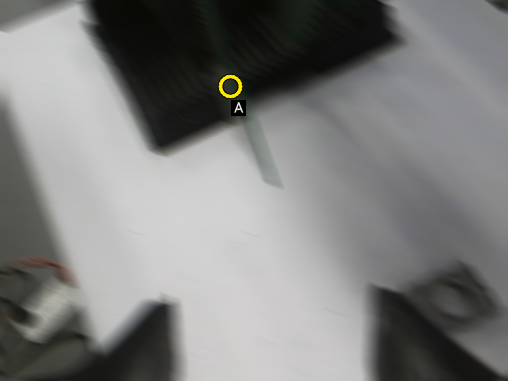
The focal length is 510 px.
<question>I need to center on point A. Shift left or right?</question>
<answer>Pretty sure it's left.</answer>
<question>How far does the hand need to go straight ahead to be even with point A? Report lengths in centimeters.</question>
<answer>10.1 cm or so.</answer>
